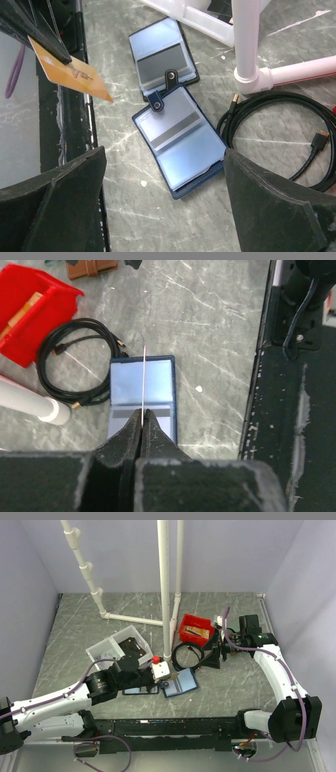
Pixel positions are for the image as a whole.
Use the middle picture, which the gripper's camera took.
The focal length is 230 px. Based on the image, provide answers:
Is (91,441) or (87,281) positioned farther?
(87,281)

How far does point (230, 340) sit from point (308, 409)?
15.2 centimetres

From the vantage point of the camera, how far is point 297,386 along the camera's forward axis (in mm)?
343

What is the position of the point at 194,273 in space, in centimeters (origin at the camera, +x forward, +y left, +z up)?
(43.3, -5.0, 21.3)

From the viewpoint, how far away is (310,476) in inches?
11.76

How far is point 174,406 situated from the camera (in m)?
0.340

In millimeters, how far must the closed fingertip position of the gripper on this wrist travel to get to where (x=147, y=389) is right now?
197

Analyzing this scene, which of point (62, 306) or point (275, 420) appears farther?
point (62, 306)

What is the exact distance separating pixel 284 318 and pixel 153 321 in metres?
0.216

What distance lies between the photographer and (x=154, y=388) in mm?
344

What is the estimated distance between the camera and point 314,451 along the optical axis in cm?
30.8

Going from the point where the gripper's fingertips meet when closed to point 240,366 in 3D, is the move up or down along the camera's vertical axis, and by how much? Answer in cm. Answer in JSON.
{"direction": "up", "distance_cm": 4.9}

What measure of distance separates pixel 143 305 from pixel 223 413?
241 mm

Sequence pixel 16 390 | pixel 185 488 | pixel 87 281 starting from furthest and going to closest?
pixel 87 281, pixel 16 390, pixel 185 488

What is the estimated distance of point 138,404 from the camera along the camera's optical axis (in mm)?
343

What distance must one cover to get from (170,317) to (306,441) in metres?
0.282

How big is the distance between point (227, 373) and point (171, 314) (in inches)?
5.82

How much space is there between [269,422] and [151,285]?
1.042ft

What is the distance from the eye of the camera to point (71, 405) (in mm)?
362

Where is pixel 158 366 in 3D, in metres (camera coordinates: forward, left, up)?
(0.345, 0.015, 0.030)

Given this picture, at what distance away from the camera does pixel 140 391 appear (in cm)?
34.4

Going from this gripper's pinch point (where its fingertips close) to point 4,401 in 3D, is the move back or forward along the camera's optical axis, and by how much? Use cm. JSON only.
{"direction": "forward", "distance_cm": 8.1}

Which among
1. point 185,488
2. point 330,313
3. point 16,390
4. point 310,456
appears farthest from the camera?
point 330,313

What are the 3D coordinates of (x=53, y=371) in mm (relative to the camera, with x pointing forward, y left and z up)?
(387, 202, 26)

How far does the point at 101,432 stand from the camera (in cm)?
34.3

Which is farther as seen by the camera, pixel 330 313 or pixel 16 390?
pixel 330 313

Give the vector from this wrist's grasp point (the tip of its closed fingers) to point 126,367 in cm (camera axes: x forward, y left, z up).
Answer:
(20.1, 5.0, 4.6)
